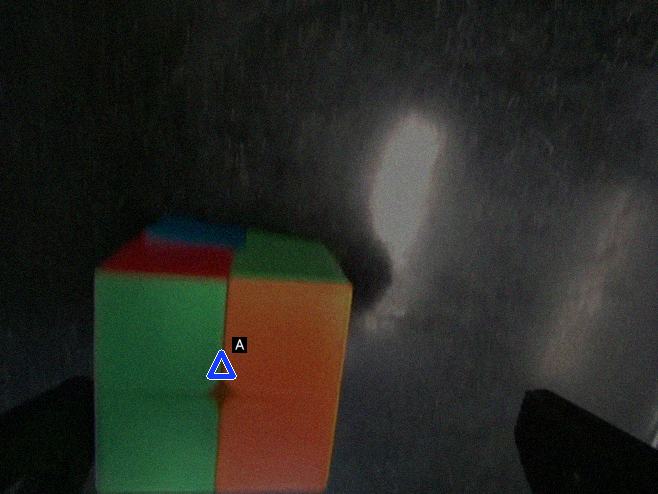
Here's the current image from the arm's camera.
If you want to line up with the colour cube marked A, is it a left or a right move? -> Left, judging by the image.
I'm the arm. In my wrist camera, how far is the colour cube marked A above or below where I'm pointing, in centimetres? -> Around 0.8 centimetres up, I think.
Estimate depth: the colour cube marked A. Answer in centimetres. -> Roughly 9.5 centimetres from the viewpoint.
